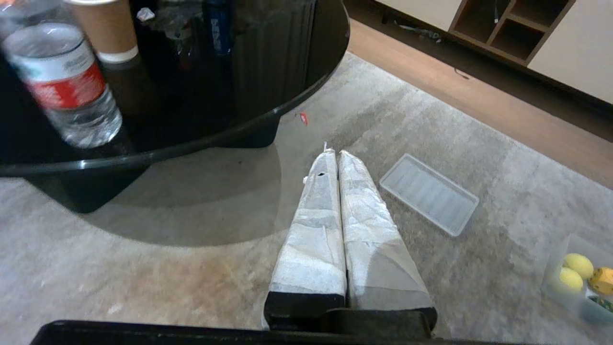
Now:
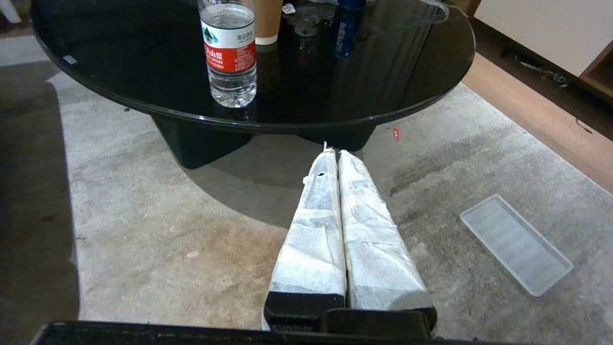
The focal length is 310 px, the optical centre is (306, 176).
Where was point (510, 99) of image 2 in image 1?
[399, 61]
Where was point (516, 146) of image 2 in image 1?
[413, 104]
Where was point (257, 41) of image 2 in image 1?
[113, 58]
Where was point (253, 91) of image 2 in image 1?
[116, 118]
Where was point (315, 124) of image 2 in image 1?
[199, 140]
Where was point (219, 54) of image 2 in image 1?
[51, 88]
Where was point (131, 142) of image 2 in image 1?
[1, 202]
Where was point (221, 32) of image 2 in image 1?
[43, 62]
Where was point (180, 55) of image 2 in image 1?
[13, 94]
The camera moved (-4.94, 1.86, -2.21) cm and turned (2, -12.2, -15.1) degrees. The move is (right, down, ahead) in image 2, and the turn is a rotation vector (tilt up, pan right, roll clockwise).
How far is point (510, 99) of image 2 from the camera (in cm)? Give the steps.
In image 1: (399, 61)
Lens distortion: small
With the camera's turn undone = (399, 61) rotated by (-2, 12.2, 15.1) degrees = (504, 102)
Disparity in x = 504 - 510 = -6 px, too small to triangulate
Depth by eye: about 134.8 cm
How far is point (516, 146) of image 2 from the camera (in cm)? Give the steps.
In image 1: (413, 104)
Lens distortion: small
With the camera's turn undone = (413, 104) rotated by (-2, 12.2, 15.1) degrees = (508, 151)
Disparity in x = 508 - 516 = -8 px, too small to triangulate
Depth by eye: about 114.2 cm
